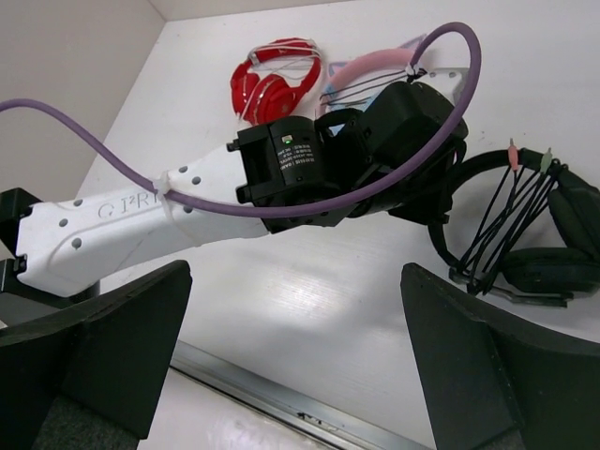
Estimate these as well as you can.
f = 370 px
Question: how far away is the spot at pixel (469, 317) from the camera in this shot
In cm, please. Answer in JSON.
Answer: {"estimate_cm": 8.9}

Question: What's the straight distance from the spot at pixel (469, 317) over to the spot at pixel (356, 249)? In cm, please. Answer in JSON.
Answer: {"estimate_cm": 43.7}

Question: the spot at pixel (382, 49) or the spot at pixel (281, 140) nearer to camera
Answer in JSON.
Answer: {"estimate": "spot at pixel (281, 140)"}

